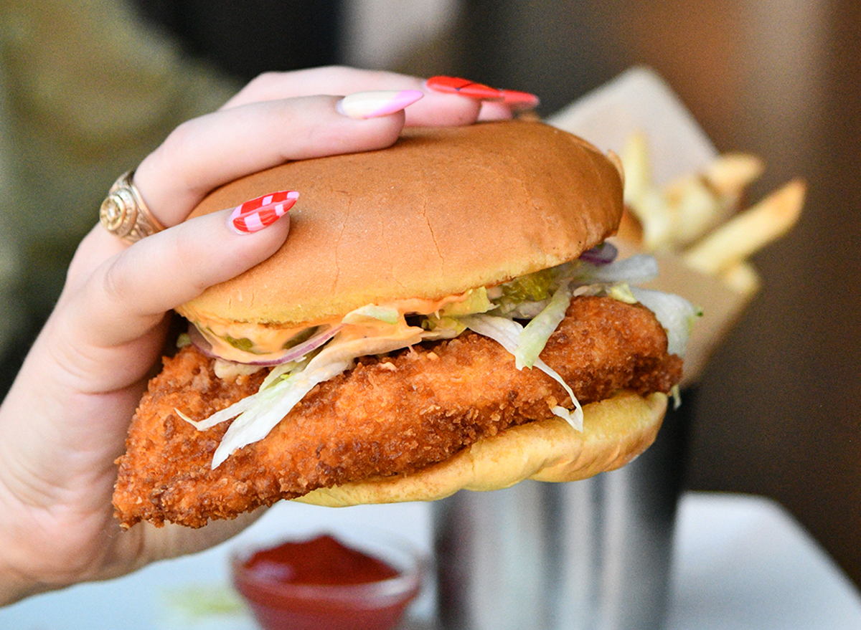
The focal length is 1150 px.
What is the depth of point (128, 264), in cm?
28.7
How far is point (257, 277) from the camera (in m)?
0.276
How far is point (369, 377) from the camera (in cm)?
28.5
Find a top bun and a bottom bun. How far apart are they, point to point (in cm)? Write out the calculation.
Top bun: at (418, 221), depth ≈ 27.4 cm
Bottom bun: at (521, 456), depth ≈ 28.3 cm
Offset across the image ≈ 6.3 cm
Depth offset = 28.3 - 27.4 = 0.9 cm
Straight-line distance = √(offset across the image² + depth offset²) = √(6.3² + 0.9²) = 6.4 cm
